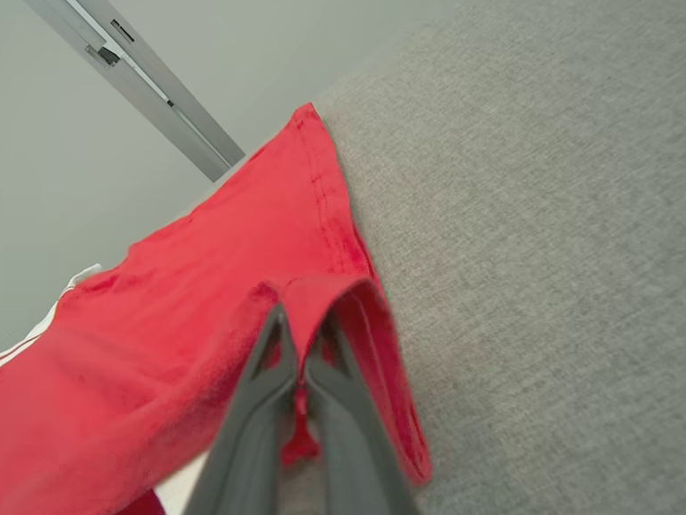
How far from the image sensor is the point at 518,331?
135mm

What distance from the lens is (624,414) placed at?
0.110 metres

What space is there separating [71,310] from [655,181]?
1.210 feet

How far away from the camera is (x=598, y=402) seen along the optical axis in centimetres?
11.4

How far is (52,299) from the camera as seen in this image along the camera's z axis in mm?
732

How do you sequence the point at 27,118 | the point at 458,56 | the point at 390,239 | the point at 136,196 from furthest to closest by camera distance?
the point at 136,196, the point at 27,118, the point at 458,56, the point at 390,239

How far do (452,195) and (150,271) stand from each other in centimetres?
20.5

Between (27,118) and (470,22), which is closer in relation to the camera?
(470,22)

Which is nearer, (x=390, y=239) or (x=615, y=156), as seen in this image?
(x=615, y=156)

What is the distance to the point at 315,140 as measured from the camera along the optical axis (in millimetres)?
269

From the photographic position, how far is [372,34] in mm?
650

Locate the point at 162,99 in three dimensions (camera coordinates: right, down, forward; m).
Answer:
(-0.263, -0.232, 0.618)

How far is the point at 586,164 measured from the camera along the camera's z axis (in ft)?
0.523

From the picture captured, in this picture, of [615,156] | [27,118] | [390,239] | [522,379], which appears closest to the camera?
[522,379]

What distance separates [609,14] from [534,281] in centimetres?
14.2

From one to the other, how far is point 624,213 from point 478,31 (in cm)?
16.3

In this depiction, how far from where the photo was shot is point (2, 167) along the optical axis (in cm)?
59.4

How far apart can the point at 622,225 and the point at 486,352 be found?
0.055 meters

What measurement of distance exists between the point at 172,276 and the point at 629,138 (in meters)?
0.234

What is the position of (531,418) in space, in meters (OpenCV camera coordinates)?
(0.049, 0.042, 0.119)

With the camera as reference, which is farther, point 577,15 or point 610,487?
point 577,15

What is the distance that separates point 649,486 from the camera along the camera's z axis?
100 millimetres

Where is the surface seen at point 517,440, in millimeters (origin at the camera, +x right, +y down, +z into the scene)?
(45, 48, 117)
